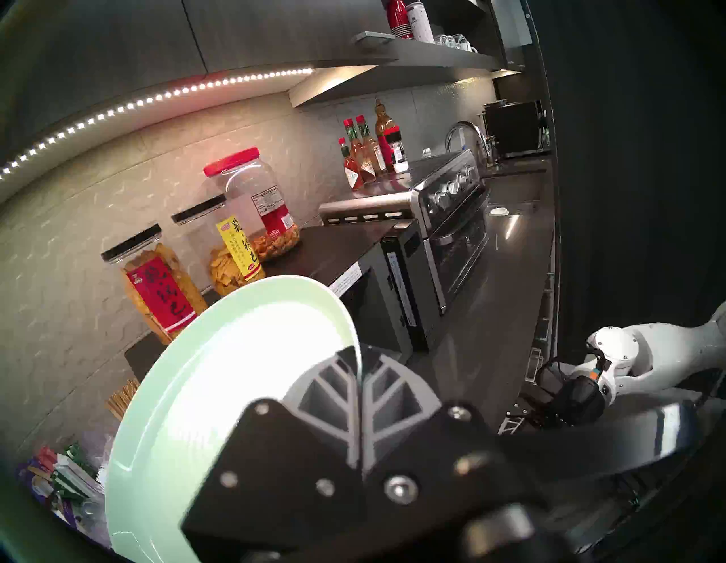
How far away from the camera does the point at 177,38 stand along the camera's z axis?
226 mm

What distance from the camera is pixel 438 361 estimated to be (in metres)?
0.613

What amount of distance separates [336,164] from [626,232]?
1032 millimetres

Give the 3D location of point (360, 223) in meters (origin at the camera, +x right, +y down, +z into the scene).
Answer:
(-0.002, -0.130, 0.634)

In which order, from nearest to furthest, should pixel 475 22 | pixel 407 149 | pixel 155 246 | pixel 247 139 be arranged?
pixel 155 246
pixel 247 139
pixel 407 149
pixel 475 22

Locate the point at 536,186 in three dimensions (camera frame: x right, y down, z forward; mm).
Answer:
(906, -484, 1329)

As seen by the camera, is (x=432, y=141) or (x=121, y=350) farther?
(x=432, y=141)

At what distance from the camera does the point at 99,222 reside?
0.436 meters

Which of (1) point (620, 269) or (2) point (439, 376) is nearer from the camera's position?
(2) point (439, 376)

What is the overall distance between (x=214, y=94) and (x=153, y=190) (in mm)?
229

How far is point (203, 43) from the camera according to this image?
0.819ft

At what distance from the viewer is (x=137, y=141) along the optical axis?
1.544ft

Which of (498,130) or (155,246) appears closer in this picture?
(155,246)

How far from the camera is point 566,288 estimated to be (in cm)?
105.5

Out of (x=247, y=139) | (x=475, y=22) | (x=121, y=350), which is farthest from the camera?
(x=475, y=22)

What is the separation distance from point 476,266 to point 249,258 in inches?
27.90

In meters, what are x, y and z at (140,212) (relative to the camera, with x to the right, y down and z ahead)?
(-0.443, -0.136, 0.495)

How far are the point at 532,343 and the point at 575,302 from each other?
2.374ft

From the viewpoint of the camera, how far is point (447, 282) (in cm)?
69.5

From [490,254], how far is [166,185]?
94.8cm

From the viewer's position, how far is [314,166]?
83.5 centimetres

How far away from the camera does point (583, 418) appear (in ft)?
1.024

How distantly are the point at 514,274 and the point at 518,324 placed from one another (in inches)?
8.41
